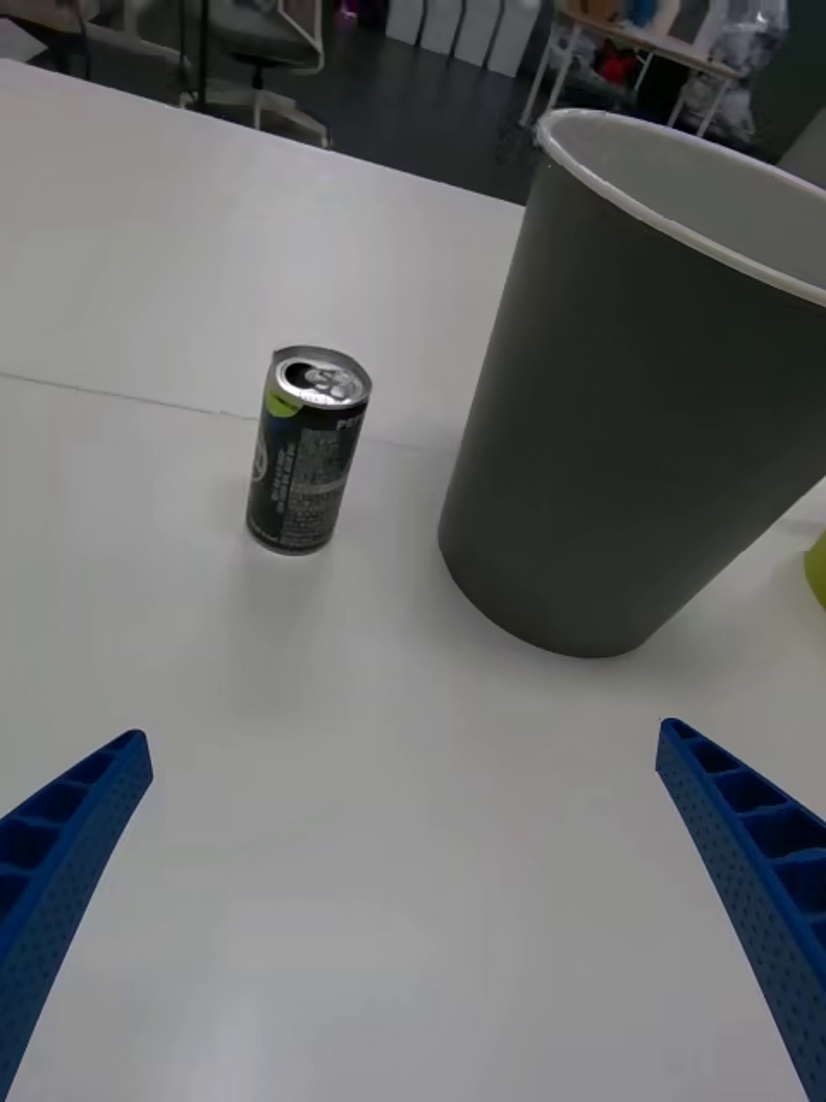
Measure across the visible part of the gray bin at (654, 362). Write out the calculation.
True size ≈ 28.5 cm
Edge pixels: (593, 655), (719, 149)
Size in pixels = √((719 − 593)² + (655 − 149)²) = 521 px
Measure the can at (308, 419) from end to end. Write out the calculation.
True size ≈ 11.3 cm
Edge pixels: (274, 549), (328, 349)
Size in pixels = √((328 − 274)² + (549 − 349)²) = 207 px
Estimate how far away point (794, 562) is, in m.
0.525
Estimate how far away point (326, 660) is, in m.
0.347
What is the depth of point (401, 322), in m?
0.617
